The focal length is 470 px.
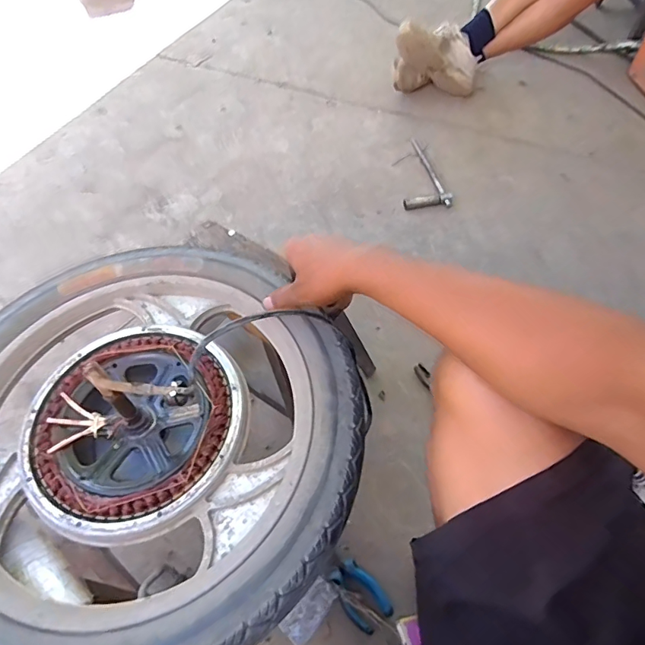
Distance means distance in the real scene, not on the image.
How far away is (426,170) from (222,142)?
0.52 meters

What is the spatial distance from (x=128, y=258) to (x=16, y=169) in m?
0.83

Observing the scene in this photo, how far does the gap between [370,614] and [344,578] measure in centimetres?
5.4

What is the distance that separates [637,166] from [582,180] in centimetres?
12.1

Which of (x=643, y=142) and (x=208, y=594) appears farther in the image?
(x=643, y=142)

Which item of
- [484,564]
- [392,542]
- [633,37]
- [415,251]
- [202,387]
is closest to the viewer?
[484,564]

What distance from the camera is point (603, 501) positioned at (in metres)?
0.37

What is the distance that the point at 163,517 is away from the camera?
1.383ft

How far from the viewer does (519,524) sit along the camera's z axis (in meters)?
0.36

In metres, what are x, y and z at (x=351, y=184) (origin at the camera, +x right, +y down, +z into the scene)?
(0.068, -0.320, 1.087)

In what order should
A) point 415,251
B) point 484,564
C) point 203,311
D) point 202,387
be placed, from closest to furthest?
point 484,564, point 202,387, point 203,311, point 415,251

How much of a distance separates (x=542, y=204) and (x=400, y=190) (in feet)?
1.00

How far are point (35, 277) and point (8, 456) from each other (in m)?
0.63

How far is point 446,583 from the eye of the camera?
40.2 centimetres

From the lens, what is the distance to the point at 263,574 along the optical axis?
382 mm

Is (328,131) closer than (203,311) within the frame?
No

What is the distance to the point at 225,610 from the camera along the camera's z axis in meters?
0.37

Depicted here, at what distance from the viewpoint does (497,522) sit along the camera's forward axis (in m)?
0.37

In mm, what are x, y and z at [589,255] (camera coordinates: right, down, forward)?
(552, -139, 969)

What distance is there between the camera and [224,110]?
126.0cm

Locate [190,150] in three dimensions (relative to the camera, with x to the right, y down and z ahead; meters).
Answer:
(-0.331, -0.433, 1.179)

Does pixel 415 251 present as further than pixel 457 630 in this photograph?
Yes

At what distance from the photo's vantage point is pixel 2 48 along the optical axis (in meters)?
1.43
